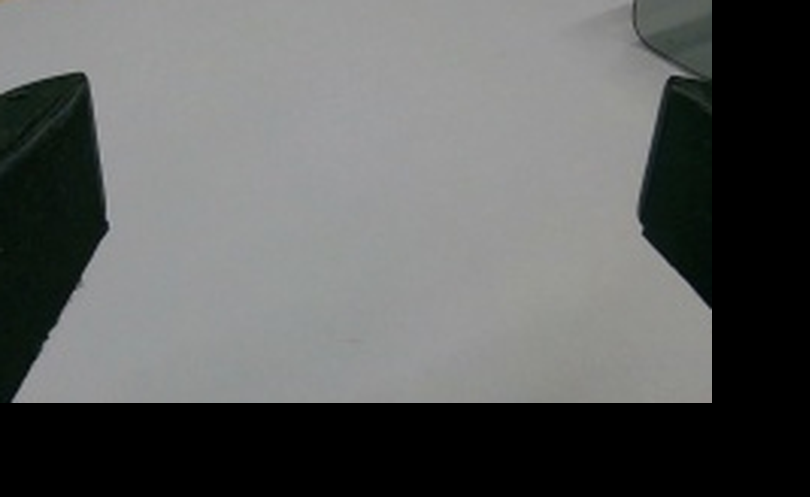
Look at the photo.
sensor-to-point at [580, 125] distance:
27.5 cm
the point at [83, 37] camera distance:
35.4 cm
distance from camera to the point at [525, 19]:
34.2 cm
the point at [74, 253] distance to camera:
8.9 cm
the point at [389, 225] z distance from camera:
24.0 cm
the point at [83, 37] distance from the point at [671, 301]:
31.2 cm
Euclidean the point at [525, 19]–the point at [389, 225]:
16.4 cm
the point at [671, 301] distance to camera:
21.2 cm
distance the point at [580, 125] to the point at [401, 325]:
12.4 cm
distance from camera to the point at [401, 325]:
21.0 cm
